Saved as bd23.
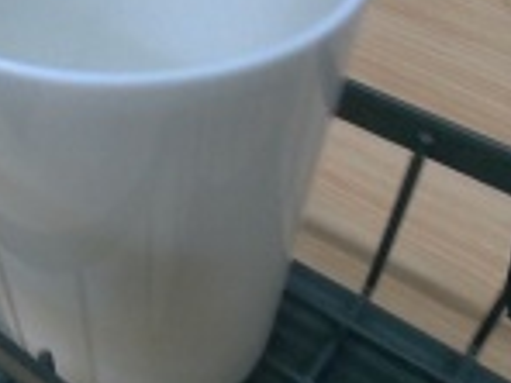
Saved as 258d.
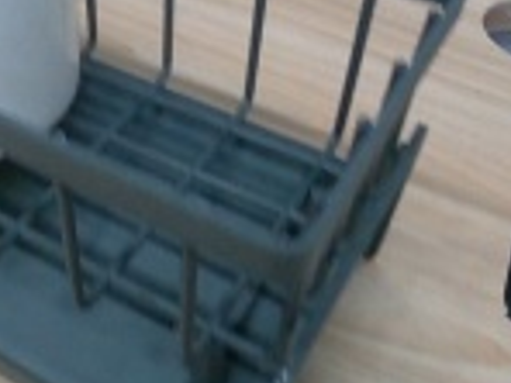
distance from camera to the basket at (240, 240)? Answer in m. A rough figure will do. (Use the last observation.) About 0.12 meters from the camera.
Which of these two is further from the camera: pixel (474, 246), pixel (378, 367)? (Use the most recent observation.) Pixel (474, 246) sits farther back.
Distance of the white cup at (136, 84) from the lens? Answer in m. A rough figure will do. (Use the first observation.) It's roughly 0.08 meters from the lens.
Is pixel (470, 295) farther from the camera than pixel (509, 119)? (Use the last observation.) no
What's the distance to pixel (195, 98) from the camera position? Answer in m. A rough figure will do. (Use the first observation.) 0.09 meters, roughly.
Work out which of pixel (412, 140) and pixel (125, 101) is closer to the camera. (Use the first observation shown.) Pixel (125, 101), it seems.
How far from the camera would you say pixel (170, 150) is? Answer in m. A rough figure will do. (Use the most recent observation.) It's 0.22 meters away.
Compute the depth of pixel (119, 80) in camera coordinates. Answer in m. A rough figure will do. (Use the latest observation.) I'd say 0.22 meters.
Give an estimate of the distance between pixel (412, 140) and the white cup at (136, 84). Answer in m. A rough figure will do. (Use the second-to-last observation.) roughly 0.09 meters
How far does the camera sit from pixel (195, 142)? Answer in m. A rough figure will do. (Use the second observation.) 0.22 meters, roughly.
